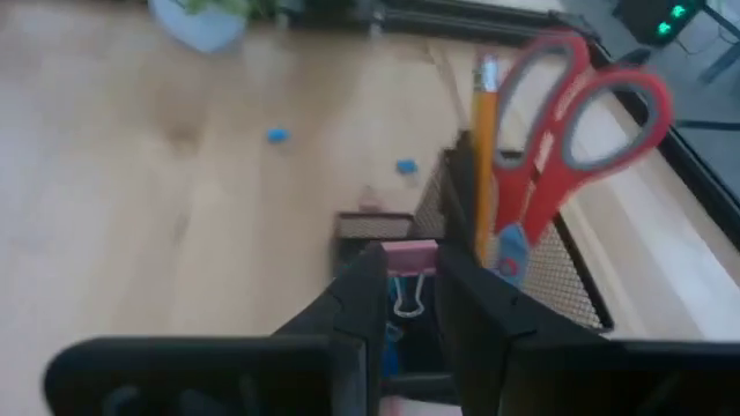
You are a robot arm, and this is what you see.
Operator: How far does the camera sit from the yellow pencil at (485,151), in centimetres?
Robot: 19 centimetres
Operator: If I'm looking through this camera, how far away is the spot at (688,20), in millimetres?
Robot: 2452 millimetres
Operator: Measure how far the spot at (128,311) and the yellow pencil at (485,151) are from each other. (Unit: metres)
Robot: 0.21 metres
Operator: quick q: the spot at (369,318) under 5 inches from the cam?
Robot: yes
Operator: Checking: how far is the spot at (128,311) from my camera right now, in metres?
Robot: 0.21 metres
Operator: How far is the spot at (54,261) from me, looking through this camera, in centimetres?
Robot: 22 centimetres
